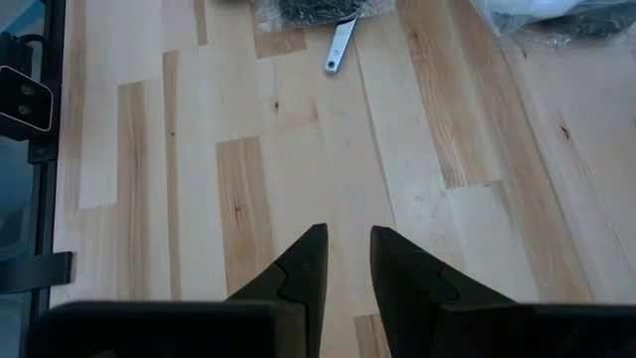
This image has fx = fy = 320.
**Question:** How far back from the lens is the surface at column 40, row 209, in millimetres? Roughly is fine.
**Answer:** 268 millimetres

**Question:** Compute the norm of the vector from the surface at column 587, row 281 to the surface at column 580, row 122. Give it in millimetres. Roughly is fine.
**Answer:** 122 millimetres

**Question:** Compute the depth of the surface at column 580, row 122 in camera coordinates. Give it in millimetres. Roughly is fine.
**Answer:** 253 millimetres

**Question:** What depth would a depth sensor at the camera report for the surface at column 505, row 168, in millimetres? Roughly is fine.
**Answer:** 249 millimetres

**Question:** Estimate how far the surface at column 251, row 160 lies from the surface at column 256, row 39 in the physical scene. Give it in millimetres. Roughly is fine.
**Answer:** 117 millimetres

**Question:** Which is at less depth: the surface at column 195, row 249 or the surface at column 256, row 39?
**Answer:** the surface at column 195, row 249

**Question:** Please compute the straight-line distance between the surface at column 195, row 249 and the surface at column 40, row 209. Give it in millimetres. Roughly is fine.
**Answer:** 142 millimetres

